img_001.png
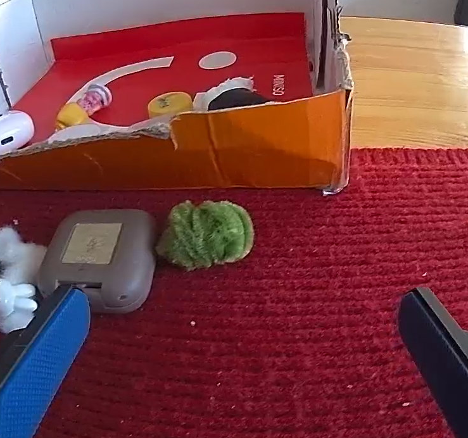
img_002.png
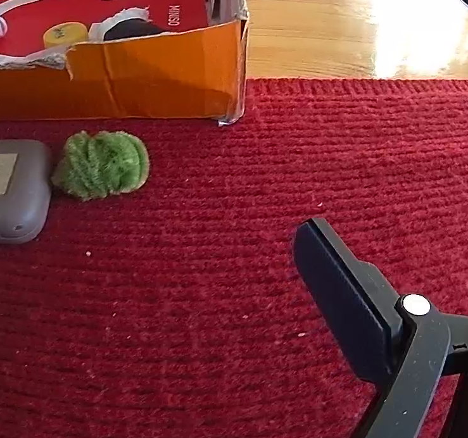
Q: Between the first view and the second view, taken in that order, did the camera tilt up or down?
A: down
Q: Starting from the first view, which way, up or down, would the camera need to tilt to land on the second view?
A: down
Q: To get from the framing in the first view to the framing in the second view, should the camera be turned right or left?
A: right
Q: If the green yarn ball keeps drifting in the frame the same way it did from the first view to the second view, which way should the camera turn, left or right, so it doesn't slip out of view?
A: left
